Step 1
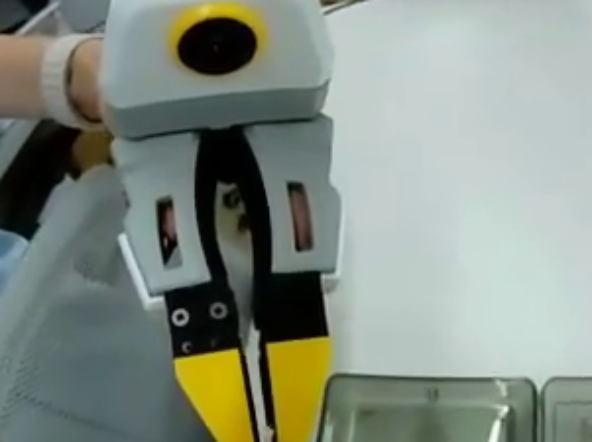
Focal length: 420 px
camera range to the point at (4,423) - 19.0 centimeters
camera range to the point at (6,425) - 19.0 centimeters
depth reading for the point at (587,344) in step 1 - 21.1 centimeters
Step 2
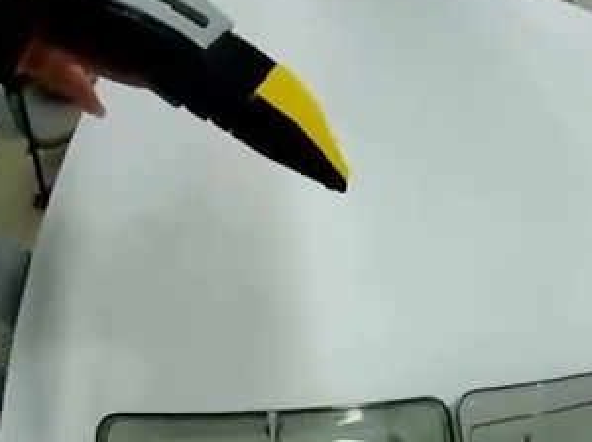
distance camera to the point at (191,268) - 20.3 centimeters
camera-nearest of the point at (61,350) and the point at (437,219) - the point at (61,350)
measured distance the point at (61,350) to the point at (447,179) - 23.6 centimeters
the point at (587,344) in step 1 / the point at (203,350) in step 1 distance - 23.8 centimeters
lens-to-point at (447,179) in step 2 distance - 24.5 centimeters
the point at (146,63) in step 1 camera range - 11.2 centimeters
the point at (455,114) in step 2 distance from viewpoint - 28.9 centimeters
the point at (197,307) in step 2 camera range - 18.9 centimeters
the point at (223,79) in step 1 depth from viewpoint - 12.4 centimeters
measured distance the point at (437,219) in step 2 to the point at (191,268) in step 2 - 13.5 centimeters
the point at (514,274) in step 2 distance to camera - 20.3 centimeters
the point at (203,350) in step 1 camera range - 11.9 centimeters
